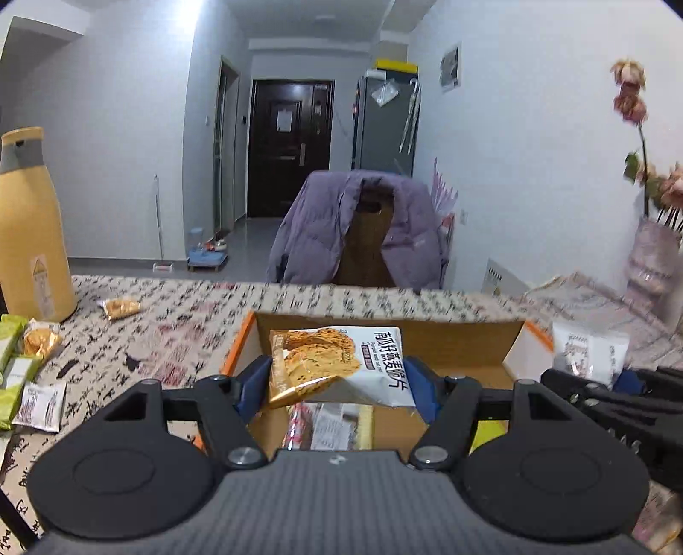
- Along the viewing direction, how far away is pixel 425,278, in centimeters?
- 112.2 centimeters
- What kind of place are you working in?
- A room inside a home
- From the camera's point of view, is the open orange-edged cardboard box located at 483,342 or pixel 154,506 farther away?
- the open orange-edged cardboard box located at 483,342
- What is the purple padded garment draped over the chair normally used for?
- It is normally worn to keep a person warm in cold weather.
- depth check: the patterned tablecloth located at 171,325 vs the point located at 342,363, which is farther
- the patterned tablecloth
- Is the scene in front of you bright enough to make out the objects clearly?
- Yes, the room is well lit and the main objects are easy to make out.
